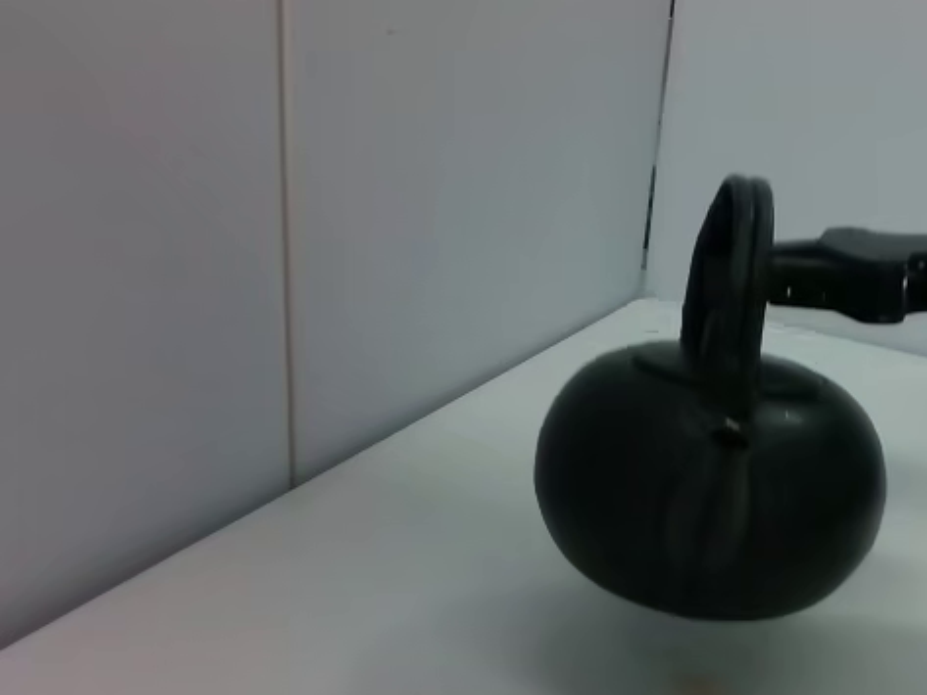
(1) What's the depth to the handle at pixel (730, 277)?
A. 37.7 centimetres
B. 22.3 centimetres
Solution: A
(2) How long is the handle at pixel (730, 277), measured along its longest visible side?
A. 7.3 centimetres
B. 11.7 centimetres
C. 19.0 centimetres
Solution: A
